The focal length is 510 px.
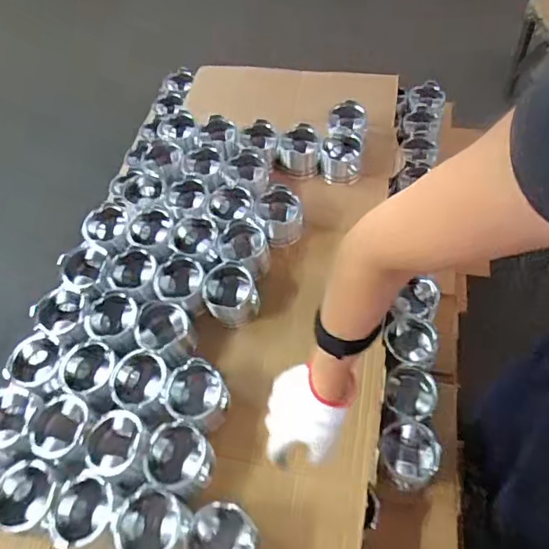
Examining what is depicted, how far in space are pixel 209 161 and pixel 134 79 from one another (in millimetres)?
825

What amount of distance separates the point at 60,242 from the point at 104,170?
34.4 cm

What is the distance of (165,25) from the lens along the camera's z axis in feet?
5.258

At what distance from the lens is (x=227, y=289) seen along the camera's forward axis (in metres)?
0.962

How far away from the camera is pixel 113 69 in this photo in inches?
66.84

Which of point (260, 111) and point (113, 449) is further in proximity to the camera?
point (260, 111)

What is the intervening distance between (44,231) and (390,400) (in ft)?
5.236

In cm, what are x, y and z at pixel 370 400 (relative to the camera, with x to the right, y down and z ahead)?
(15.9, 20.5, 87.6)

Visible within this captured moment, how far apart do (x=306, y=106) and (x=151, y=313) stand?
0.833m

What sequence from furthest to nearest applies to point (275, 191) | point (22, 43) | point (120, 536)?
point (22, 43), point (275, 191), point (120, 536)

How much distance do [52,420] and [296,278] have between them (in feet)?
1.621

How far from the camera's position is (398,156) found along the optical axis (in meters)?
1.205

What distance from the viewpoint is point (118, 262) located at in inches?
38.91

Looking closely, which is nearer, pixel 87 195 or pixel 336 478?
pixel 336 478

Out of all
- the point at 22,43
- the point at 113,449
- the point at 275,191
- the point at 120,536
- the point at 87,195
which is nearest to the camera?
the point at 120,536

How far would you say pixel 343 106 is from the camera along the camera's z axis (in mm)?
1159

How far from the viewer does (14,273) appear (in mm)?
1998

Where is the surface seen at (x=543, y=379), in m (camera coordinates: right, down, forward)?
(0.333, 0.128, 0.649)

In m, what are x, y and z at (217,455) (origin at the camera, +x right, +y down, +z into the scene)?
(-0.091, 0.286, 0.865)

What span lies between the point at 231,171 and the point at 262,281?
0.261m

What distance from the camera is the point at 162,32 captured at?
162.8 centimetres

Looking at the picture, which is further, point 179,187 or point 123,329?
point 179,187

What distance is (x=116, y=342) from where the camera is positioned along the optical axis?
35.99 inches
